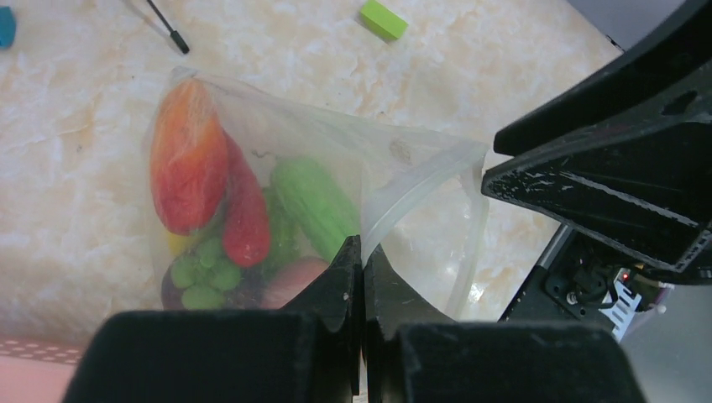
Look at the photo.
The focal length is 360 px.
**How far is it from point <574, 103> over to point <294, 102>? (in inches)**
11.6 inches

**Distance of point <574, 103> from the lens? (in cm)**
16.3 centimetres

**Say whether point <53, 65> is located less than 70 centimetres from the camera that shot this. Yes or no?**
Yes

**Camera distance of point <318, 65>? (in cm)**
40.7 centimetres

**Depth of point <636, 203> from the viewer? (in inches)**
5.4 inches

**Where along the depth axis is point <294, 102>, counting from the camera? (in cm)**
39.4 centimetres

